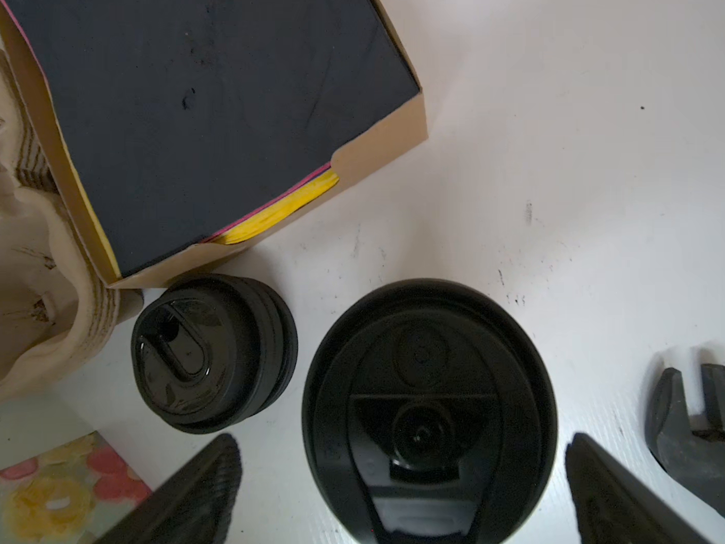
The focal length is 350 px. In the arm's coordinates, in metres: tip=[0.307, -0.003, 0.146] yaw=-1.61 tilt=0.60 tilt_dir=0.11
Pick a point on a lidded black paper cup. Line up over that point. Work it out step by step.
Lidded black paper cup: pixel (429, 415)
Going straight down, the gripper lands at: (404, 441)
Error right in the picture ≈ 0.008 m
Error up in the picture ≈ 0.007 m
Picture right, in the arm's axes = (cos(yaw), sin(yaw)) = (cos(-1.61), sin(-1.61)) = (-0.039, -0.999)
Picture up, in the arm's axes = (-sin(yaw), cos(yaw)) = (0.999, -0.039)
Move = error right · picture right + error up · picture up = 0.008 · (-0.039, -0.999) + 0.007 · (0.999, -0.039) = (0.007, -0.008) m
Target = tip + move = (0.307, -0.003) + (0.007, -0.008) = (0.314, -0.011) m
Length of the move = √(0.007² + (-0.008)²) = 0.011 m
Already lined up (within 0.02 m)? 0.011 < 0.02, so yes
